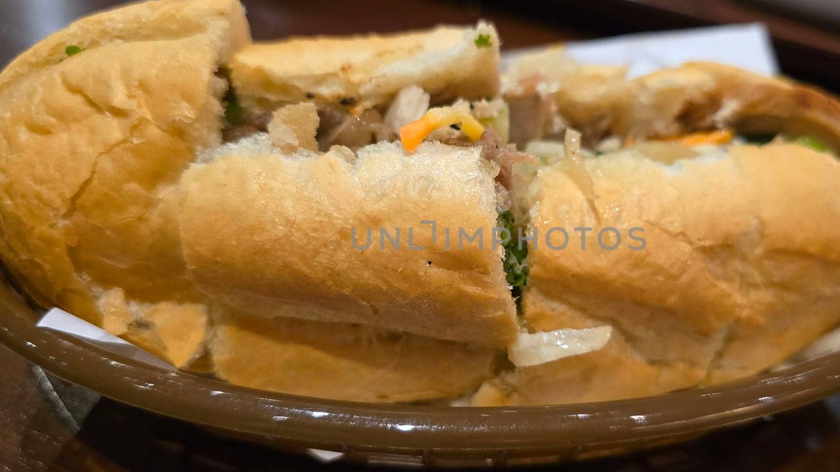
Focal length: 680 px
### need distance the sandwich cut in half near 684,229 to the sliced onion near 557,344
a. 2 centimetres
b. 17 centimetres
c. 9 centimetres
d. 4 centimetres
d

### How far apart are the shredded carrot near 438,122 and the green herb garnish near 513,252 in real space, point to point?
a. 2 centimetres
b. 4 centimetres
b

### I want to know how far the green herb garnish near 513,252 is from the camera.
a. 17 centimetres
b. 11 centimetres
c. 27 centimetres
a

